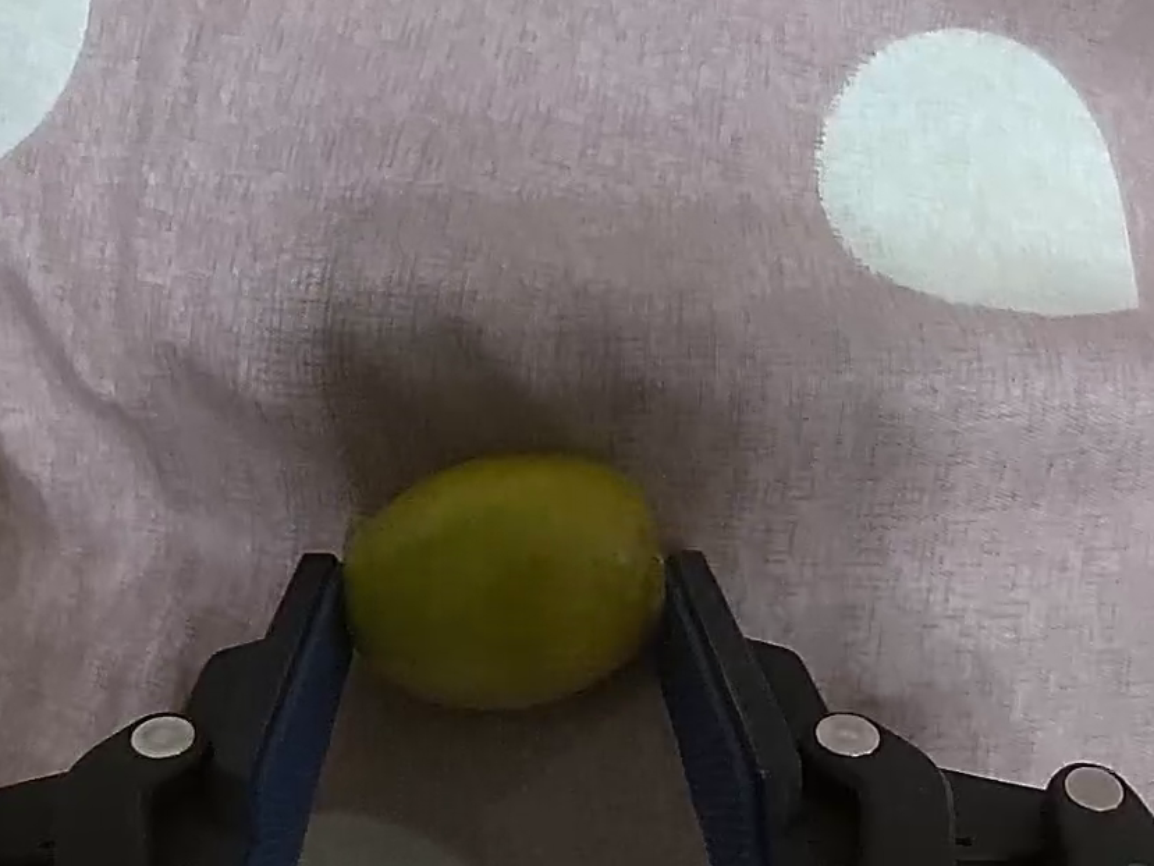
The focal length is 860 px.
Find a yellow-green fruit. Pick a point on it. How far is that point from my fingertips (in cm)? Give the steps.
Where the fingertips would meet: pixel (511, 589), depth ≈ 12.9 cm
Yellow-green fruit: pixel (506, 579), depth ≈ 10.2 cm
Ahead = object depth − fingertip depth = 10.2 − 12.9 = -2.7 cm
Right of the fingertips ≈ -0.1 cm
Down from the fingertips ≈ -0.9 cm
Total distance = √(ahead² + right² + down²) = √((-2.7)² + (-0.1)² + (-0.9)²) = 2.8 cm
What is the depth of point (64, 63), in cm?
13.0
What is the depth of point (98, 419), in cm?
13.6
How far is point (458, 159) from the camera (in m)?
0.132
